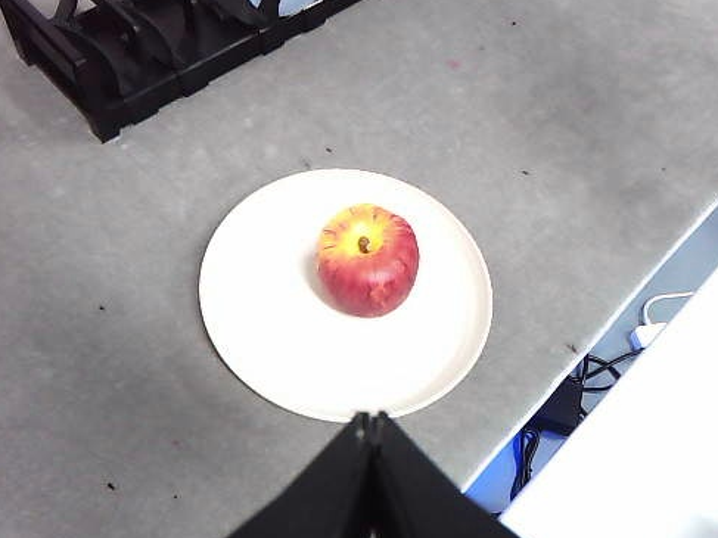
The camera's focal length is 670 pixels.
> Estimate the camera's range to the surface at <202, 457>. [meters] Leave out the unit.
0.41
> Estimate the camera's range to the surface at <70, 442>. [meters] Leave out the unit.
0.41
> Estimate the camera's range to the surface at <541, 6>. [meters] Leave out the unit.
0.68
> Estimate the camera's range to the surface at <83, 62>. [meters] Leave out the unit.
0.47
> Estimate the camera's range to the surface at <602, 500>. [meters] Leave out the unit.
0.43
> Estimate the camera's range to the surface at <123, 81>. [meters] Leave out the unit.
0.53
